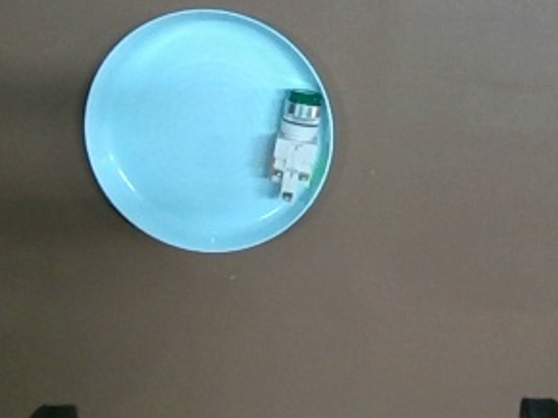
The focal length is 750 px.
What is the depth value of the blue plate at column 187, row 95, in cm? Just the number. 56.3
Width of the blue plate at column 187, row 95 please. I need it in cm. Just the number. 18.5
